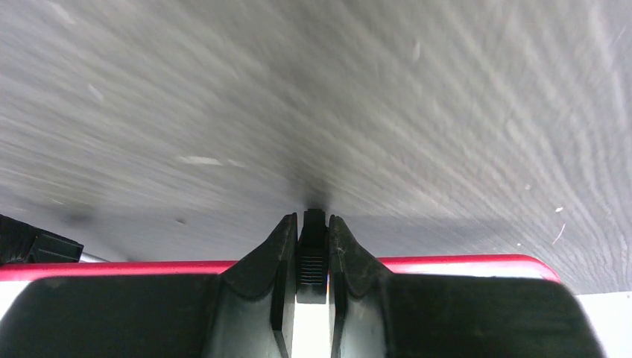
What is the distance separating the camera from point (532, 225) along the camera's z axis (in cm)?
17.7

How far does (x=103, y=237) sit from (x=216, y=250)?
0.07 metres

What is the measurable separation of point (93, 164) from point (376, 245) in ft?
0.53

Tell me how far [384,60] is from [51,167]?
132mm

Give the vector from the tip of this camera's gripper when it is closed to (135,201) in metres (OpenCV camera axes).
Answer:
(-0.084, -0.008, 0.004)

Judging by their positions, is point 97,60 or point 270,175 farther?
point 270,175

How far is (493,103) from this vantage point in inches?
3.54

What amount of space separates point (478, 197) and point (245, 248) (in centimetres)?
15.0

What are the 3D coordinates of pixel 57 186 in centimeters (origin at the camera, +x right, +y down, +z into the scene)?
(-11.4, 0.3, 14.1)

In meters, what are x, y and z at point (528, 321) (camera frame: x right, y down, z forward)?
(0.021, 0.014, 0.032)

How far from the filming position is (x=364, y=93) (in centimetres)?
8.7

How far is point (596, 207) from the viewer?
0.505 ft

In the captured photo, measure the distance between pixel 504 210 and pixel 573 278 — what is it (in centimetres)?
22.4

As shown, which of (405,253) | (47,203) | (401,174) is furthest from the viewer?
(405,253)

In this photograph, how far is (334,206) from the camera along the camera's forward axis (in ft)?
0.51

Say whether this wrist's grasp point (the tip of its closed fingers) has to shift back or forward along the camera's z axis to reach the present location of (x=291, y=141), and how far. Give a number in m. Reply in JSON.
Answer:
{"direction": "back", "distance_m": 0.042}

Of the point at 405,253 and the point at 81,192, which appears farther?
the point at 405,253

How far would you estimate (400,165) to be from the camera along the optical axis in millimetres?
121

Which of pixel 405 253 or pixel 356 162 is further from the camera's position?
pixel 405 253

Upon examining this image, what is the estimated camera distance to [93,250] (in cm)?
23.4

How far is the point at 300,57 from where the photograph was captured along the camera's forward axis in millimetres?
77

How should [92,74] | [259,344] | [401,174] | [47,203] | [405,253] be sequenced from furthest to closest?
1. [405,253]
2. [47,203]
3. [401,174]
4. [92,74]
5. [259,344]

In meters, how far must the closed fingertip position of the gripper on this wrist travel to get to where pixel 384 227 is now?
0.05

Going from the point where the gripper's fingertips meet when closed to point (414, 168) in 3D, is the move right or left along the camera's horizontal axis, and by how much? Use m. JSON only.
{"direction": "right", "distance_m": 0.040}

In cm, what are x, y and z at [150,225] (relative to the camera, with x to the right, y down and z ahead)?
(-9.5, 2.6, 18.4)

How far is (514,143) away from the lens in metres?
0.11
